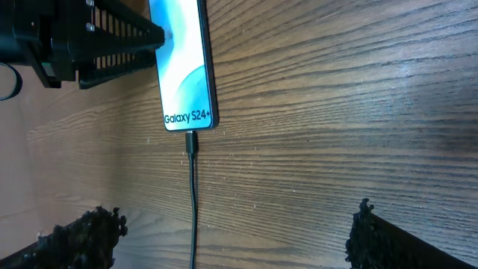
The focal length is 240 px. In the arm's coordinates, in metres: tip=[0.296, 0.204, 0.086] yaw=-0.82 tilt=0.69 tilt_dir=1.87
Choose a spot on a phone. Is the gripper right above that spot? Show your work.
Phone: at (183, 55)
Going straight down, the gripper lands at: (319, 166)
Error right in the picture: about -0.133 m
Error up in the picture: about 0.088 m
Picture right, in the arm's axes = (cos(yaw), sin(yaw)) = (cos(-0.82), sin(-0.82)) = (0.682, -0.731)
Picture up, in the arm's axes = (-sin(yaw), cos(yaw)) = (0.731, 0.682)
Move = error right * picture right + error up * picture up = -0.133 * (0.682, -0.731) + 0.088 * (0.731, 0.682) = (-0.026, 0.157) m
Goal = tip + move = (0.296, 0.204) + (-0.026, 0.157) = (0.270, 0.361) m
Distance to move = sqrt((-0.026)^2 + 0.157^2) = 0.159 m
Lined up (within 0.02 m)? 0.159 >= 0.02, so no
